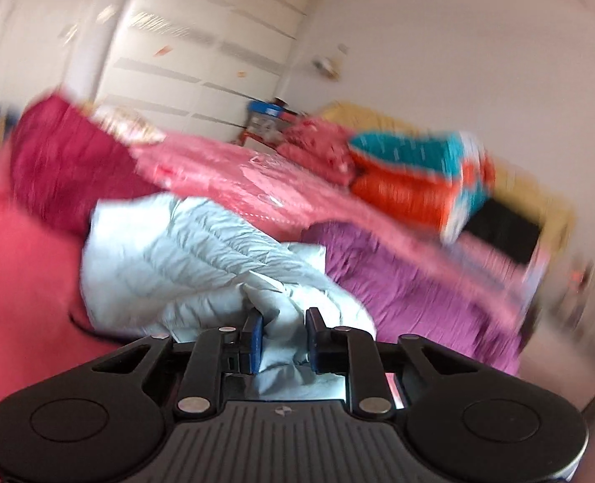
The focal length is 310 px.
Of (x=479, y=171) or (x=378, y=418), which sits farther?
(x=479, y=171)

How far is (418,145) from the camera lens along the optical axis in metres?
1.223

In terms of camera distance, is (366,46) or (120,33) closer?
(120,33)

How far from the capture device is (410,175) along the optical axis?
127.3cm

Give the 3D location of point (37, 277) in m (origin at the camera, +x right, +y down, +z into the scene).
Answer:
(-0.300, 0.040, 0.268)

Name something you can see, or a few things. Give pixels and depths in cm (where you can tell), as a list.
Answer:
- blue jacket (179, 260)
- purple quilted garment (407, 277): 58.3 cm

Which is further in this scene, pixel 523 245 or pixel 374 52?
pixel 374 52

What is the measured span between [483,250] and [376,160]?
0.644 m

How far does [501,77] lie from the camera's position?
141.4 centimetres

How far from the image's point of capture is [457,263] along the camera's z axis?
1.196 meters

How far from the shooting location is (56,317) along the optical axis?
0.236 meters

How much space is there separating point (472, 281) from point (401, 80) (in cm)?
154.5

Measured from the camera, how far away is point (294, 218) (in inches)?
32.97

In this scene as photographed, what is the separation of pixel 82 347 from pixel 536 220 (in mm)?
1629

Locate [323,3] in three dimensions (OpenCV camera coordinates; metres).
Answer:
(0.256, -2.279, 2.346)

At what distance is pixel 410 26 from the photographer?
1.811 meters

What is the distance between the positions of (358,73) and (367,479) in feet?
8.374

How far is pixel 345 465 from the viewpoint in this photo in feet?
0.140
